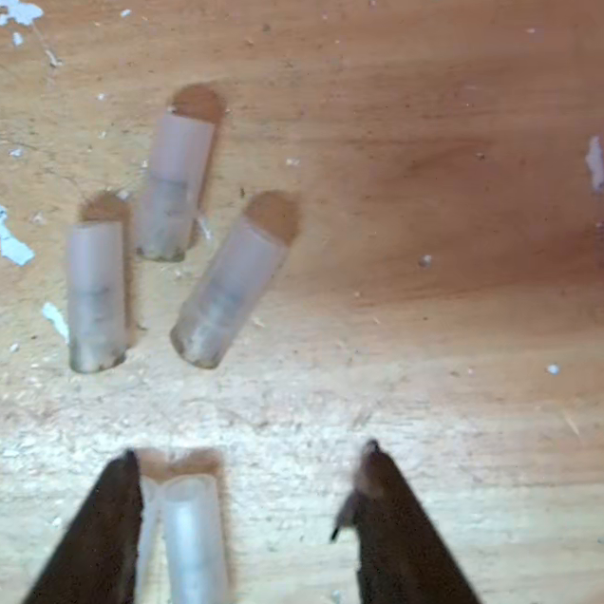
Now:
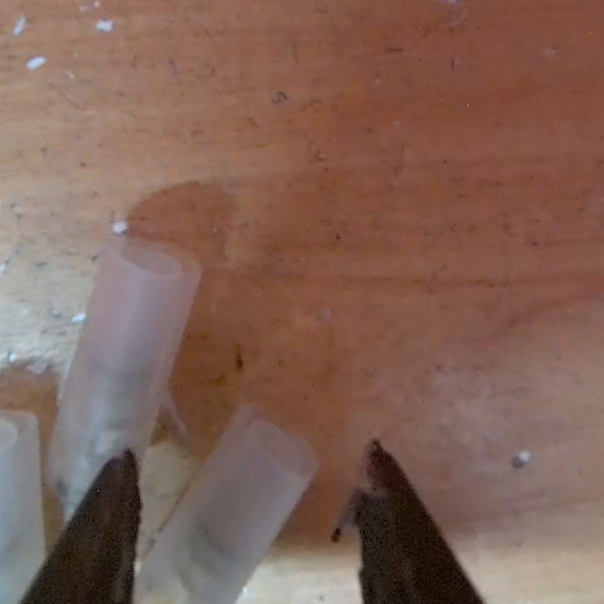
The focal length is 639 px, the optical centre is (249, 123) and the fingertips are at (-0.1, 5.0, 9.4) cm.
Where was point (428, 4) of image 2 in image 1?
out of view
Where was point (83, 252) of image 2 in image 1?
[149, 124]
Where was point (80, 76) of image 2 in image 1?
[150, 19]
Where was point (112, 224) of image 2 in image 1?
[167, 107]
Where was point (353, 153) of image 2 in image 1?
[310, 61]
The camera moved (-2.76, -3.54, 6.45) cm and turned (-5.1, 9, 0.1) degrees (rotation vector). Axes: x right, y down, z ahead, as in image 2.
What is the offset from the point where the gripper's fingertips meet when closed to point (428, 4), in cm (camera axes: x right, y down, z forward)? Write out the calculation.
In image 1: out of view, so can't triangulate
Depth by eye ≈ 10.3 cm
Right of the camera = (x − centre x) × depth ÷ focal length = (428 − 249) × 10.3 ÷ 639 = 2.9 cm
Down from the camera = (y − centre y) × depth ÷ focal length = (4 − 123) × 10.3 ÷ 639 = -1.9 cm
Offset = (right, down, depth) − fingertips = (2.9, -1.9, 10.3) − (-0.1, 5.0, 9.4) = (3.0, -6.9, 0.9) cm
Between the fingers? no
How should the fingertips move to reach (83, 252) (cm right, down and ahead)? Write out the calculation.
In image 1: (149, 124)
Lens distortion: small
Without the rotation = (149, 124) rotated by (5.1, -9, -0.1) degrees = (42, 66)
Disparity in y = 66 − 252 = -186 px
Pixels from centre = 66 − 123 = -57 px
Depth = (focal length × move down − pixels from centre × move ahead) ÷ disparity = (639 × (-3.54) − (-57) × 6.45) ÷ (-186) = (-2262.06 − (-367.65)) ÷ (-186) = -1894.41 ÷ (-186) = 10.2 cm
Right of the camera ≈ -2.7 cm
Down from the camera ≈ 1.9 cm
Offset = (right, down, depth) − fingertips = (-2.7, 1.9, 10.2) − (-0.1, 5.0, 9.4) = (-2.6, -3.1, 0.8) cm
Between the fingers? no
